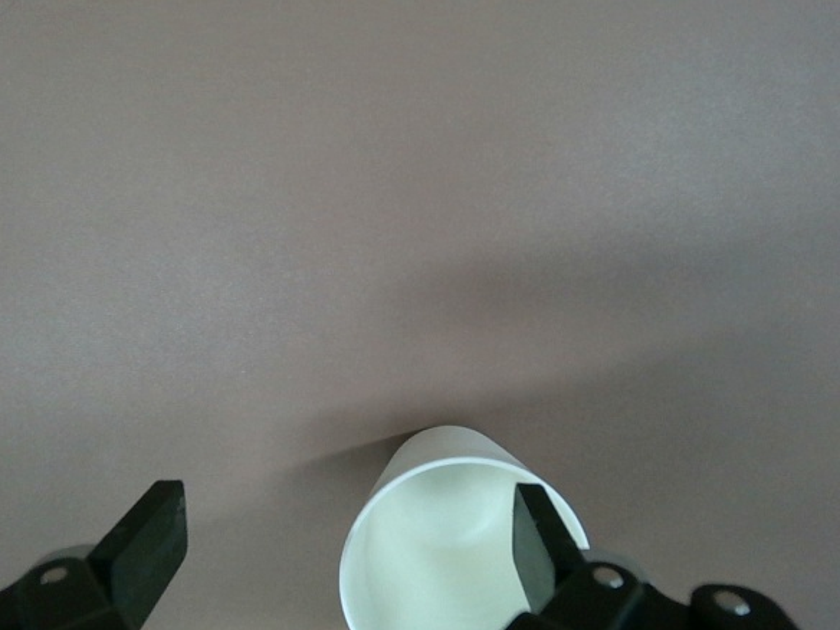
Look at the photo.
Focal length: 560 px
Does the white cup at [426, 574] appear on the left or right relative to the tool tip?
From the hand's current position, the white cup at [426, 574] is to the right.
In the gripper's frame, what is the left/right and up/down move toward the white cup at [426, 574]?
The sideways and vertical offset from the gripper's axis to the white cup at [426, 574] is 0.028 m to the right and 0.056 m down.
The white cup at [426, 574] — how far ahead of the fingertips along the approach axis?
Along where the gripper points, the separation between its tips and the white cup at [426, 574] is 0.062 m.
